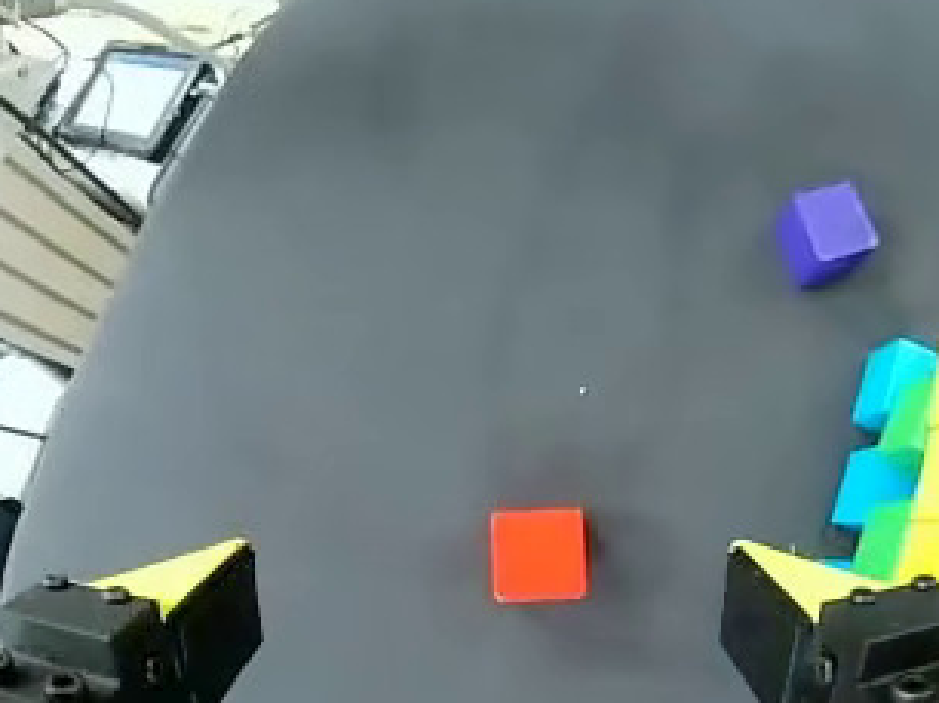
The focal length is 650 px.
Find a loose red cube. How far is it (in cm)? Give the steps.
Location: (541, 554)
Endpoints: (489, 555), (587, 555)
Size in pixels = 587 - 489 = 98 px
Real size ≈ 3.2 cm
Depth = focal length · real size / size in pixels = 650 · 3.2 / 98 = 21.2 cm
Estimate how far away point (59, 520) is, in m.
0.24
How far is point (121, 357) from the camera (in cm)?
26.2
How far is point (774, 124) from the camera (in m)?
0.28
